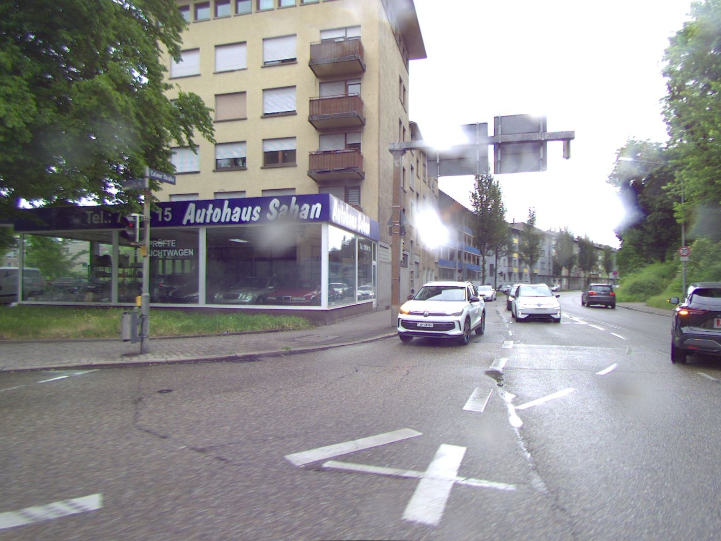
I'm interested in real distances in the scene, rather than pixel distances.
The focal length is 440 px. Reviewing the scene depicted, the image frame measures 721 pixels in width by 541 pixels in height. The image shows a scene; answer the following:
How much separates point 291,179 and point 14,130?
1577 centimetres

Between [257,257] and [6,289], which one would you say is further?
[257,257]

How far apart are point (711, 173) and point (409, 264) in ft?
62.0

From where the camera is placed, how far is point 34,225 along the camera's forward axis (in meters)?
19.3

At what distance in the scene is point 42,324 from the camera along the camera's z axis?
10.7 metres

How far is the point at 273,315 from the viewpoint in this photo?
13.7m

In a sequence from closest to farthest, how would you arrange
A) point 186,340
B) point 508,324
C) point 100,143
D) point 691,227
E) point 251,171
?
point 186,340
point 100,143
point 508,324
point 251,171
point 691,227

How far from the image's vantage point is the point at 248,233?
21.7 metres

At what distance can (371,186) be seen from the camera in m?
23.4

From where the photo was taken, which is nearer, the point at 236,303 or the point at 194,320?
the point at 194,320

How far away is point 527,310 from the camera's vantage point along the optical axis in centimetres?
1830

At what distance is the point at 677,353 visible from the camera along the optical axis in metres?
8.04

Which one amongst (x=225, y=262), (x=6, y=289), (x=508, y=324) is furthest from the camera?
(x=225, y=262)

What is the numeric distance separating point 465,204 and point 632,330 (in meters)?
42.9

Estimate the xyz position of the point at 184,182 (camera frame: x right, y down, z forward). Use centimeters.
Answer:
(-1038, -496, 2631)

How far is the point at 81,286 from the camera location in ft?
62.5

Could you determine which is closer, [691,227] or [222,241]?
[222,241]

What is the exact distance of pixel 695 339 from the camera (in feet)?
25.6

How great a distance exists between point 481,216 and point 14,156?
48993mm

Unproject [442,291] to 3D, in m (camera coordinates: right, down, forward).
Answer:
(2.19, 0.54, 11.78)

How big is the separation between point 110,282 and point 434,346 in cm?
1356

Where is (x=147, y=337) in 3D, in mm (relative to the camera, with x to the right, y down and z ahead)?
(-4912, 1480, 10270)

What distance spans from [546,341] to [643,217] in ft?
155
